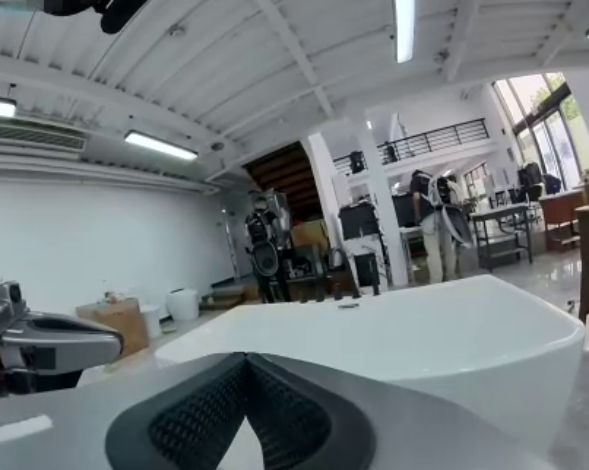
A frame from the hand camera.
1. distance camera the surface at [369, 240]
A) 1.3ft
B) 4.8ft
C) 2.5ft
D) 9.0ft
D)
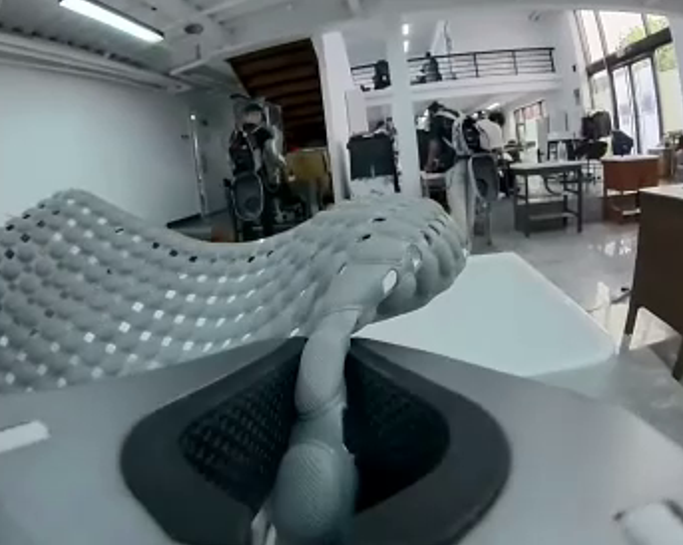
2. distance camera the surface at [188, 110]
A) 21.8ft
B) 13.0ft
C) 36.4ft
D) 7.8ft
B)
